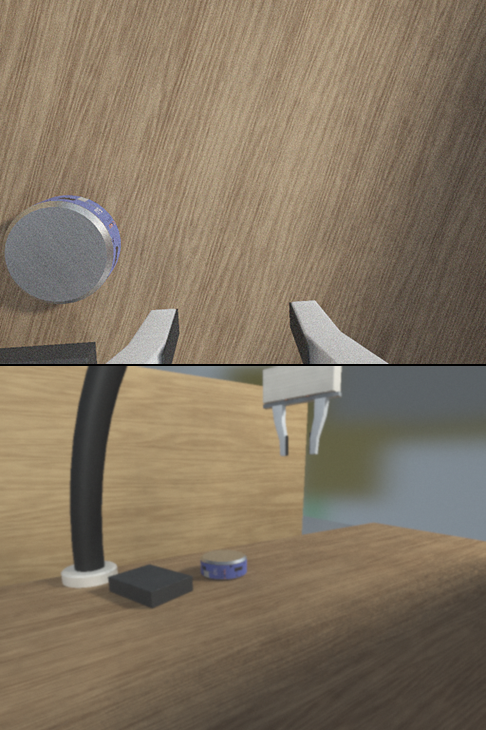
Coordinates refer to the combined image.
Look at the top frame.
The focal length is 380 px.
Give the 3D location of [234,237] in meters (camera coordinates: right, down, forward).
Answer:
(-0.007, 0.051, 0.347)

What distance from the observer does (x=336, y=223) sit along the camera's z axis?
0.354 meters

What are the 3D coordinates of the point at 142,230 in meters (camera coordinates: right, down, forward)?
(-0.089, 0.043, 0.339)

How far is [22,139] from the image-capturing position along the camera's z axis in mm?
320

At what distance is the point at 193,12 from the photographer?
31.8 cm

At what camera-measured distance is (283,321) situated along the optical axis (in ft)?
1.188

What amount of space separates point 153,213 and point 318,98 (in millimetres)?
177

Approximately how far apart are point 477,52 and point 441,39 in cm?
3.6

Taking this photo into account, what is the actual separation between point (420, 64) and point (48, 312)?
398 millimetres

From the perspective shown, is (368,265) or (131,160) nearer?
(131,160)

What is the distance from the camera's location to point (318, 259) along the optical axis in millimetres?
357

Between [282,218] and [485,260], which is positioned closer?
[282,218]

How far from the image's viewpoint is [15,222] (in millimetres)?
294

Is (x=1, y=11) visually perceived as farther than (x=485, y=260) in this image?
No

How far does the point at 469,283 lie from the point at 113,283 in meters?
0.338

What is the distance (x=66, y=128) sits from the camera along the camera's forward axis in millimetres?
322

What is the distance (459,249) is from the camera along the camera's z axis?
369 mm
